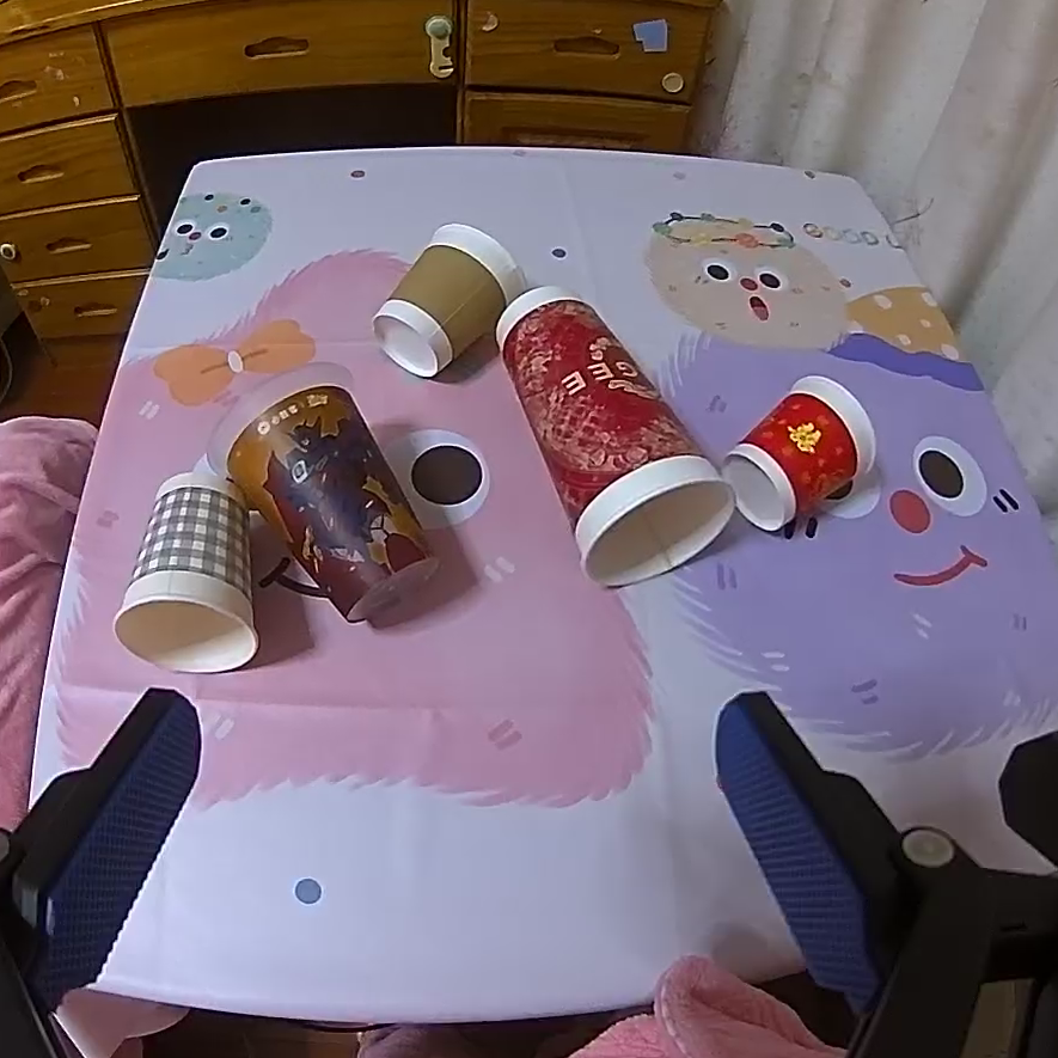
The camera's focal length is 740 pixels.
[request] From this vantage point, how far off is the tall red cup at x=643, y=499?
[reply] 34.1 cm.
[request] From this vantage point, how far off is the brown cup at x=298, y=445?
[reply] 36.6 cm.
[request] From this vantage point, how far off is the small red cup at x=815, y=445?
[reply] 39.3 cm.
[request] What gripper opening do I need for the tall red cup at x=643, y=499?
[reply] 7.3 cm.
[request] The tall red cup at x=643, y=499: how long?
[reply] 17.8 cm.
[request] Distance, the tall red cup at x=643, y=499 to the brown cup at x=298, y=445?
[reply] 17.2 cm.
